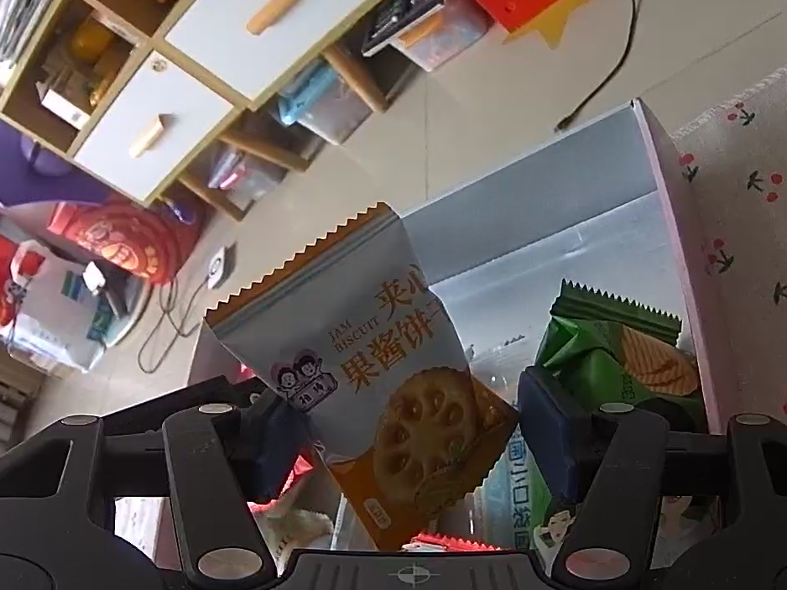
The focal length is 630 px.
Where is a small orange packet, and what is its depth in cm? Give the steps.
Location: (346, 331)
Edge pixels: (308, 426), (449, 319)
Size in pixels = √((449 − 308)² + (426 − 319)²) = 177 px
Real size ≈ 3.5 cm
Distance = focal length × real size ÷ size in pixels = 630 × 3.5 ÷ 177 = 12.5 cm
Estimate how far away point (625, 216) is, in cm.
22.3
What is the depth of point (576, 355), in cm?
14.7
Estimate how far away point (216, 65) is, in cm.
99.4
